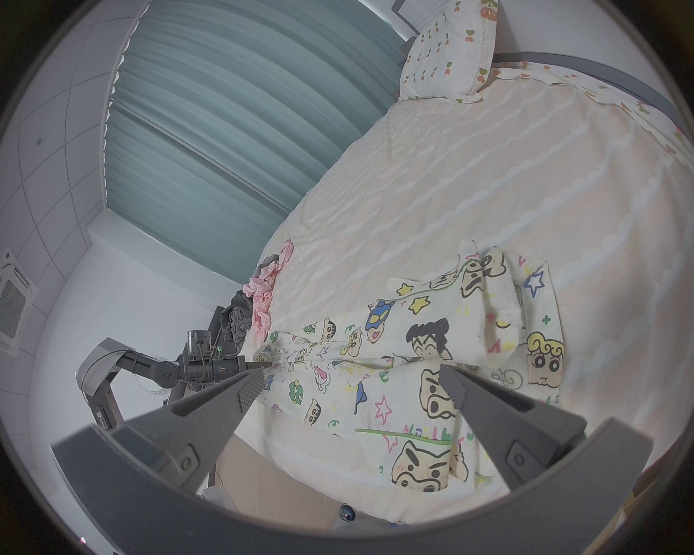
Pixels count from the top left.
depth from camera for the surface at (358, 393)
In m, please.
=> 0.19
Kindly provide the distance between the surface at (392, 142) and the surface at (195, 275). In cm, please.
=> 289
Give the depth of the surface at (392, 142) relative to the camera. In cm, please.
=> 54
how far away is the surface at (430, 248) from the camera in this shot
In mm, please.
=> 248
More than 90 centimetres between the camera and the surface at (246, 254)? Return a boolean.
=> true
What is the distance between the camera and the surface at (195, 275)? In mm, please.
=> 2212
